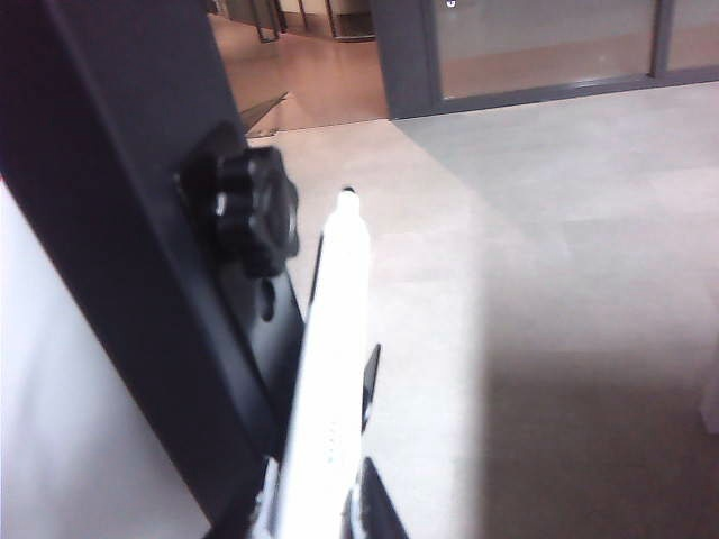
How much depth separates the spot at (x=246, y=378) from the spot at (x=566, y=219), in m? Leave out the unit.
1.49

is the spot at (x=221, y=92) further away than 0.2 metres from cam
Nope.

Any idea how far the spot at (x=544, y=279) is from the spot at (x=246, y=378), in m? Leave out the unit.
1.37

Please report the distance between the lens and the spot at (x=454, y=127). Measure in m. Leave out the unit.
2.34

